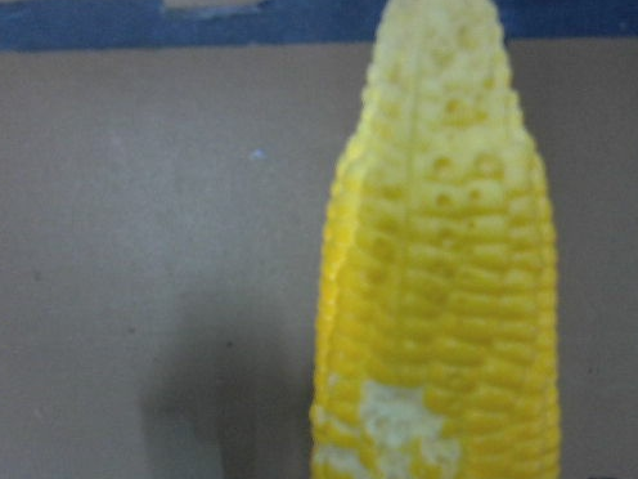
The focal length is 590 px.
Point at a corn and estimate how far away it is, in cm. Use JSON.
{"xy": [435, 424], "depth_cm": 9.7}
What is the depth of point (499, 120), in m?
0.093
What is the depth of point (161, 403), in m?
0.142
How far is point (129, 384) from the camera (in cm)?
14.0
